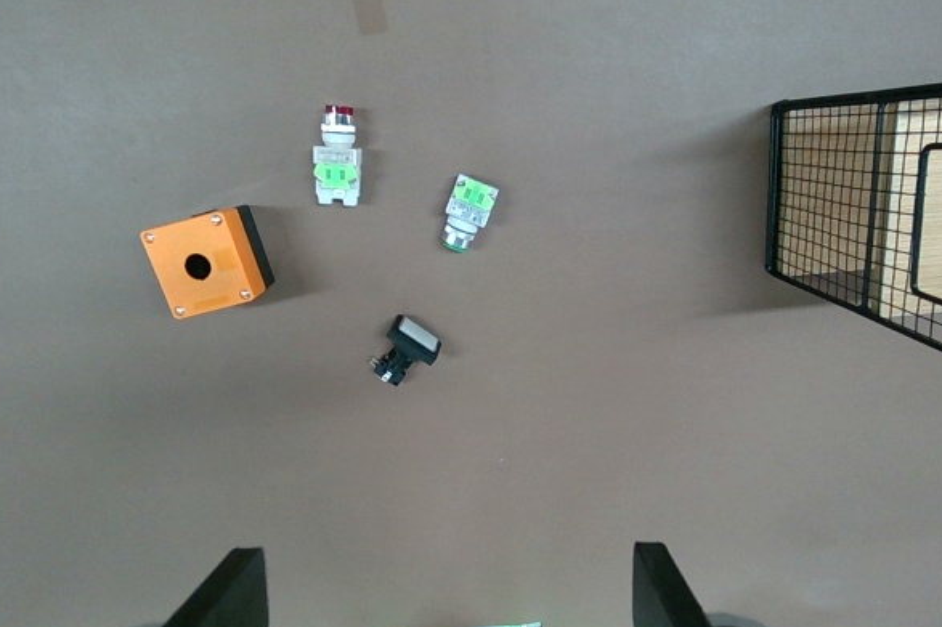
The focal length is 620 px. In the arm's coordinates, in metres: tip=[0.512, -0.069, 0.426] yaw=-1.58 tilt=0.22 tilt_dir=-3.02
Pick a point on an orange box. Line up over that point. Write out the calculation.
Orange box: pixel (207, 257)
Going straight down, the gripper lands at: (466, 250)
Gap right in the image ~ -0.211 m
Gap up in the image ~ 0.014 m
Image right, in the arm's axes = (cos(yaw), sin(yaw)) = (cos(-1.58), sin(-1.58)) = (-0.009, -1.000)
Image up, in the arm's axes = (-sin(yaw), cos(yaw)) = (1.000, -0.009)
Move = gap right * image right + gap up * image up = -0.211 * (-0.009, -1.000) + 0.014 * (1.000, -0.009) = (0.016, 0.211) m
Target = tip + move = (0.512, -0.069) + (0.016, 0.211) = (0.528, 0.142) m
Length of the move = sqrt(0.016**2 + 0.211**2) = 0.212 m
Lined up to begin with (within 0.02 m)? 0.212 >= 0.02, so no
